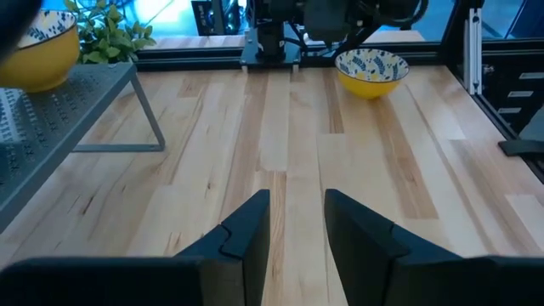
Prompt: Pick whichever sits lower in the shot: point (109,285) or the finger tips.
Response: point (109,285)

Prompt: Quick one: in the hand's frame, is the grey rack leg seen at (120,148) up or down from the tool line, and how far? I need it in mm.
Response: down by 80 millimetres

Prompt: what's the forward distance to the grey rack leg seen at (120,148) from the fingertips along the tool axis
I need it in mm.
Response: 307 millimetres

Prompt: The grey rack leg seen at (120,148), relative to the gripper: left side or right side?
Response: left

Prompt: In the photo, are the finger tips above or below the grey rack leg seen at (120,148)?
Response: below

